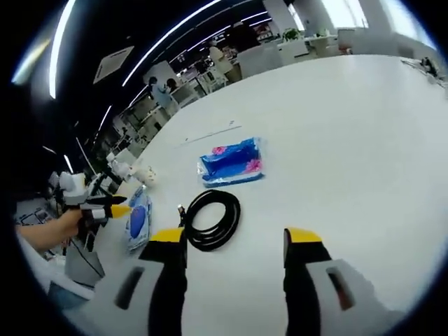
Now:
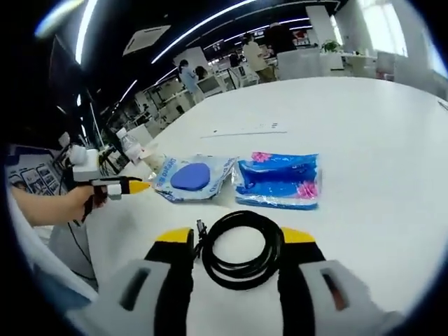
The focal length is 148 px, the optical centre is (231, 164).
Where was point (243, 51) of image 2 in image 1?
[210, 55]
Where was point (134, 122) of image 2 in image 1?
[116, 148]
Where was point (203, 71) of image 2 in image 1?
[174, 82]
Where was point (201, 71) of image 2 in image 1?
[172, 83]
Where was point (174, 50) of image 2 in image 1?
[142, 69]
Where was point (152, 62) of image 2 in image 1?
[122, 85]
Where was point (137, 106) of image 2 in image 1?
[116, 131]
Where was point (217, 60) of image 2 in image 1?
[185, 70]
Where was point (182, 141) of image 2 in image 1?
[162, 154]
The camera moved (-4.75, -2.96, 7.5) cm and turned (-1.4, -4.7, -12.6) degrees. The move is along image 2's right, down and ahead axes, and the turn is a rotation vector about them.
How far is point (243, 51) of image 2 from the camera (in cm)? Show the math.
In image 1: (210, 55)
Lens distortion: too large to triangulate
Estimated depth ≈ 220.7 cm
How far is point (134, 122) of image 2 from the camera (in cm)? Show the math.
In image 1: (116, 148)
Lens distortion: too large to triangulate
Estimated depth ≈ 426.3 cm
